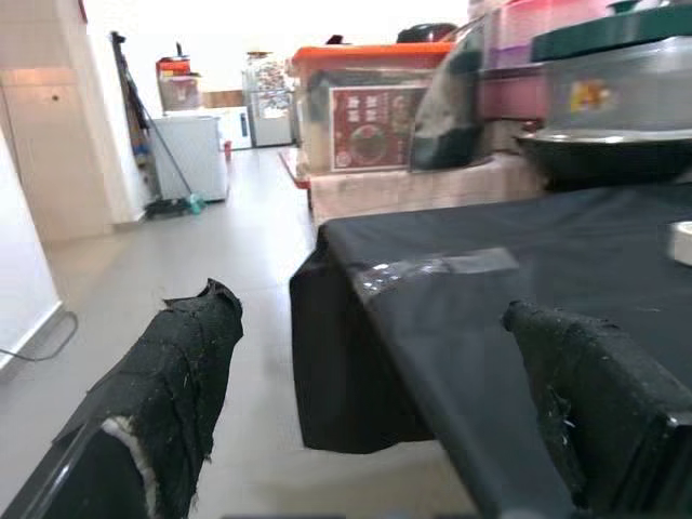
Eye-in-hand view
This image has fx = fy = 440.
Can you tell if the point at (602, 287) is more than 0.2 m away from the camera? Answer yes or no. yes
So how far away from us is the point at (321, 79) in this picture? About 0.888 m from the camera.
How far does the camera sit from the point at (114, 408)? Roughly 0.060 m from the viewpoint.
